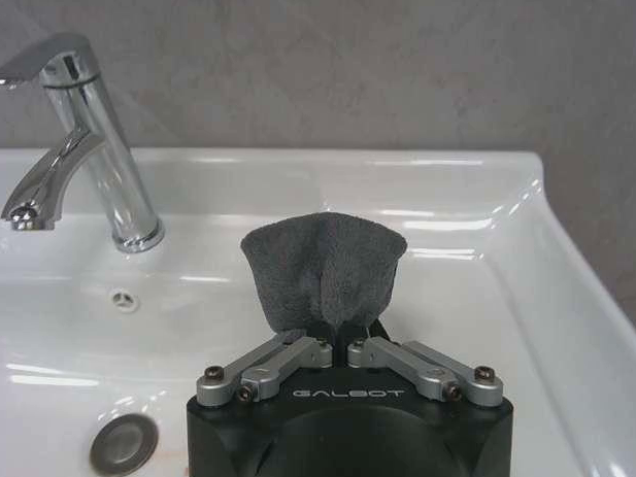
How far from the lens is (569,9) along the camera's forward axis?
0.328m

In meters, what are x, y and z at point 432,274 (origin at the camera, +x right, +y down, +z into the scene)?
(0.103, 0.033, 0.363)

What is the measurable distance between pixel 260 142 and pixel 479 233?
0.235 metres

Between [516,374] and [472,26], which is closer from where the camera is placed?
[516,374]

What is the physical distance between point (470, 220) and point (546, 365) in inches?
6.06

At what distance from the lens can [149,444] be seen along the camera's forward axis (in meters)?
0.361

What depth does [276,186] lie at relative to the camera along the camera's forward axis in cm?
40.5

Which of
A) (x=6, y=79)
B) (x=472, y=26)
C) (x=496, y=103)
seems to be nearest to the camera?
(x=6, y=79)

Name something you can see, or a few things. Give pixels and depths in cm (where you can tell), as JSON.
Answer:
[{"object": "tap", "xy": [94, 144], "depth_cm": 30.7}, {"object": "dark towel", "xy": [325, 266]}]

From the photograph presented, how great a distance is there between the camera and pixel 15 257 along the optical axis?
0.391 meters

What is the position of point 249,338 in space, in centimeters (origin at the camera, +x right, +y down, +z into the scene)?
(-6.2, 9.1, 36.5)

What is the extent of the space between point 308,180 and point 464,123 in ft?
0.529

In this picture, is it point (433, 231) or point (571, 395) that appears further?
point (433, 231)

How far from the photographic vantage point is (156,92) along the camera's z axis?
0.375 meters

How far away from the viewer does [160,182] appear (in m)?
0.406

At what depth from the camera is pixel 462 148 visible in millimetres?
407

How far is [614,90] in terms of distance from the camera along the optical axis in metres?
0.369

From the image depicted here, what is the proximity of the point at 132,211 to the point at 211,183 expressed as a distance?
0.265 feet
